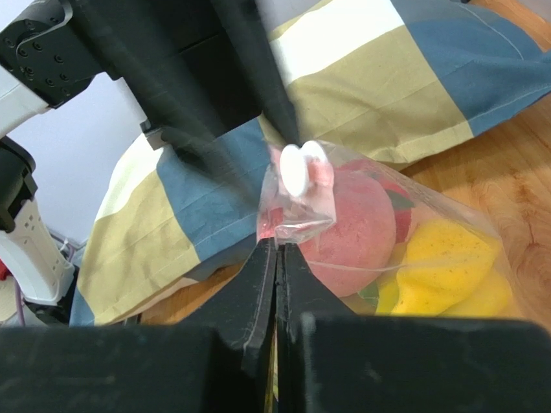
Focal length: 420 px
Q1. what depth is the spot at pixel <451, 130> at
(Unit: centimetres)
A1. 40.5 centimetres.

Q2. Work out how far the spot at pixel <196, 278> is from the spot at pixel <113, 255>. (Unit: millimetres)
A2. 124 millimetres.

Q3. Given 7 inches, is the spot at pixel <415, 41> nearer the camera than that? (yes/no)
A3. No.

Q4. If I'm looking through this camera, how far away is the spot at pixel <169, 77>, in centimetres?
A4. 16.8 centimetres.

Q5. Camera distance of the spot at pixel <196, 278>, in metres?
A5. 0.568 metres.

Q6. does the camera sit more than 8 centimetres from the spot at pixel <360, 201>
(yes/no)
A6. Yes.

